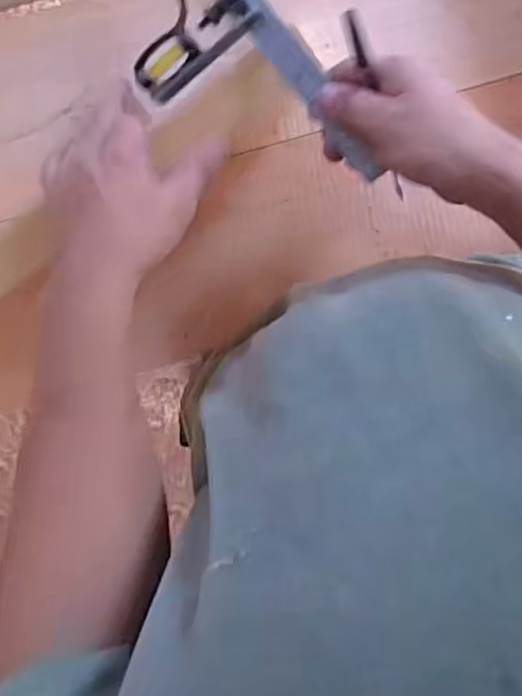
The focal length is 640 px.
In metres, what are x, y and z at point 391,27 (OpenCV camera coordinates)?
(0.103, -0.256, 0.460)

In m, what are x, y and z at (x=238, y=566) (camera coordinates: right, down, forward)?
(-0.006, 0.080, 0.277)

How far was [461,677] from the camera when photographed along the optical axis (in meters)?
0.20

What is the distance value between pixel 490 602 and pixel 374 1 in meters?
0.42

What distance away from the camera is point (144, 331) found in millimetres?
537

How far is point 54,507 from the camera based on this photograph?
0.39 metres

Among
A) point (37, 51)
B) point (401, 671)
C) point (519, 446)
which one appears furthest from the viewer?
point (37, 51)

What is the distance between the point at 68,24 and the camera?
480mm

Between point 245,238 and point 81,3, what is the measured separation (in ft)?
0.73

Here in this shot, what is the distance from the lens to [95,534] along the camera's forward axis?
39.8 cm

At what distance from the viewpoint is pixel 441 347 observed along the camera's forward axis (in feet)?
1.04

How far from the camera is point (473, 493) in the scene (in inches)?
9.72

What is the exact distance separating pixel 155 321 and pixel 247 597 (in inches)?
12.12

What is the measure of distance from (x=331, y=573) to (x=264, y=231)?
1.047 ft

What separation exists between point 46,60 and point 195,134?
15.2 cm

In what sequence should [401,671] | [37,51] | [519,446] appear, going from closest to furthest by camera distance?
[401,671] → [519,446] → [37,51]

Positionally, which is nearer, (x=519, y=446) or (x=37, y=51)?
(x=519, y=446)

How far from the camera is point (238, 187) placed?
0.51m

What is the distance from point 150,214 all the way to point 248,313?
156mm

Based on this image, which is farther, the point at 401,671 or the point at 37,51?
the point at 37,51

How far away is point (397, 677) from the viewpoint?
0.699 ft

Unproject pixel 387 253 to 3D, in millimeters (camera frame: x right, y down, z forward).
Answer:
(104, -79, 508)
